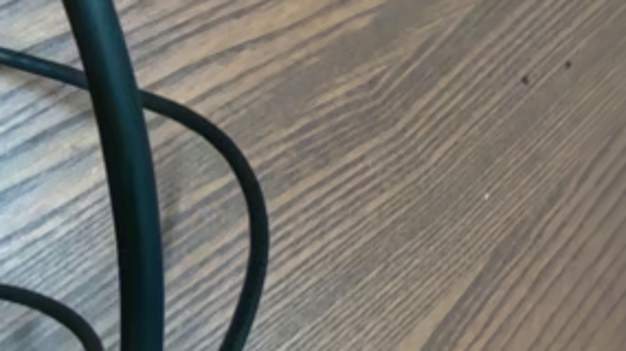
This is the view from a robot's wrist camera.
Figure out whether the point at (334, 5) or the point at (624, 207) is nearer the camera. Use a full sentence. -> Between the point at (624, 207) and the point at (334, 5), the one more in the foreground is the point at (334, 5).
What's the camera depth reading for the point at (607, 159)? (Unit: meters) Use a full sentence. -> The camera is separated from the point at (607, 159) by 0.347 m.
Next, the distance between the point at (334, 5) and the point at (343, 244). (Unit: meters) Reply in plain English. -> Straight-line distance, the point at (334, 5) to the point at (343, 244): 0.084 m.
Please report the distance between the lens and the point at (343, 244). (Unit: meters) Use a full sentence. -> From the lens, the point at (343, 244) is about 0.256 m away.
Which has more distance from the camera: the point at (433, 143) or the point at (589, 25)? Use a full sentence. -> Checking the point at (589, 25) against the point at (433, 143), the farther from the camera turns out to be the point at (589, 25).
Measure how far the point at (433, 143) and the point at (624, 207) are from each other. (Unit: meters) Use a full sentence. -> The direct distance between the point at (433, 143) and the point at (624, 207) works out to 0.132 m.
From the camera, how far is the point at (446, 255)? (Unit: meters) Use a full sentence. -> The point at (446, 255) sits 0.285 m from the camera.
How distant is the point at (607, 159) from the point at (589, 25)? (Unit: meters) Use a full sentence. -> The distance of the point at (589, 25) from the point at (607, 159) is about 0.063 m.
